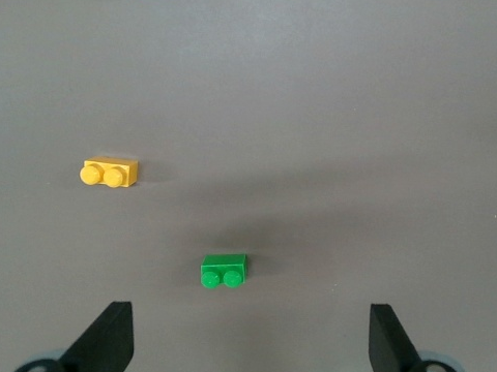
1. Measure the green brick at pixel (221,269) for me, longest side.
0.066 m
